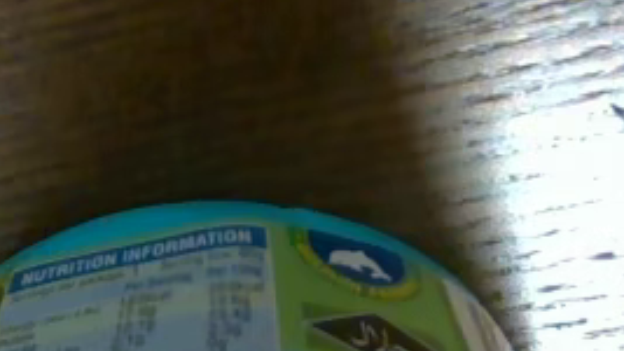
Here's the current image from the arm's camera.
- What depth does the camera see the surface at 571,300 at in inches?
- The surface at 571,300 sits about 3.5 inches away.
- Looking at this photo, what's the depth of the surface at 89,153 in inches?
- Looks like 2.8 inches.
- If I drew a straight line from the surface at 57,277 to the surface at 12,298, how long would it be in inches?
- I'd say 0.2 inches.
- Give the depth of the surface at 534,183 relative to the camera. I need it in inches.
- The surface at 534,183 sits about 3.1 inches away.
